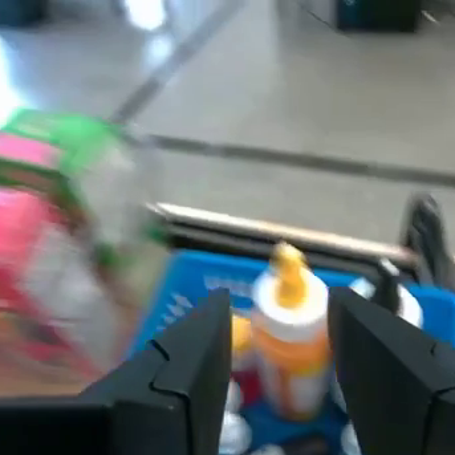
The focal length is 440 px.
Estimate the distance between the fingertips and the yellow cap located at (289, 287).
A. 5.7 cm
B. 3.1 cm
A
